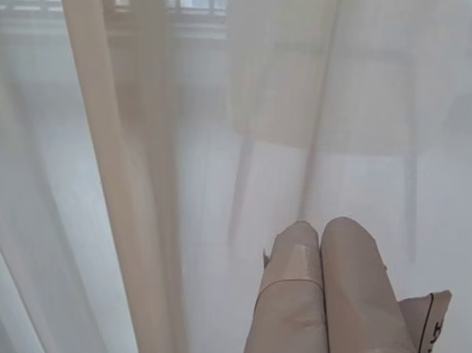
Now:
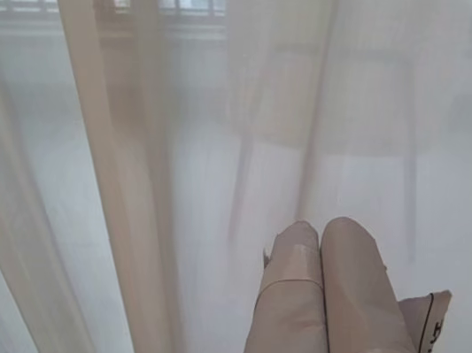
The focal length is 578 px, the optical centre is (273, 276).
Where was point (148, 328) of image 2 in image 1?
[149, 327]
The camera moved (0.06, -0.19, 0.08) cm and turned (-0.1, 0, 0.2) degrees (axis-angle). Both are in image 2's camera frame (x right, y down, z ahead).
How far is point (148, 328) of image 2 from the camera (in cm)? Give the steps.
Same point in image 1: (149, 327)
Lens distortion: small
Corrected for the turn = (149, 327) rotated by (0.1, 0, -0.2) degrees = (149, 326)
Parallax in y = 326 - 328 = -2 px, too small to triangulate
Depth ~ 65.4 cm
